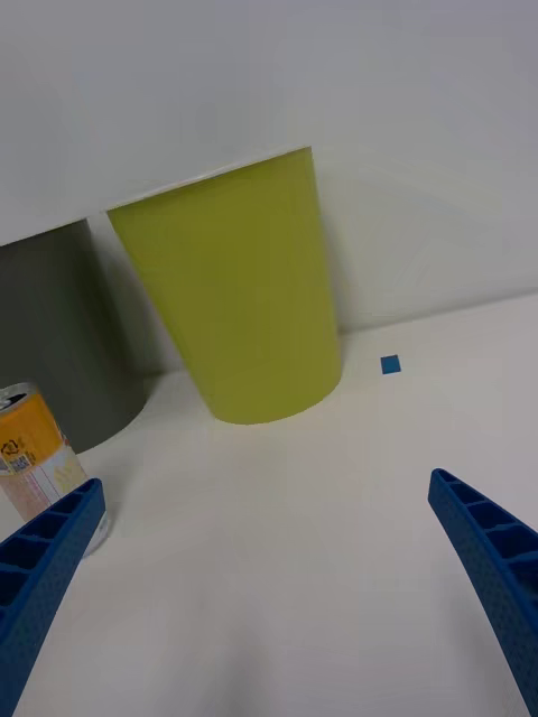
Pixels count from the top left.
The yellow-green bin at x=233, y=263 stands 8.7 in high.
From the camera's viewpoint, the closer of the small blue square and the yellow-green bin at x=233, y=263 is the yellow-green bin.
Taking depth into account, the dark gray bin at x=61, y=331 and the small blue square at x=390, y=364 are 13.4 in apart.
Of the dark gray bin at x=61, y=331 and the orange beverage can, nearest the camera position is the orange beverage can.
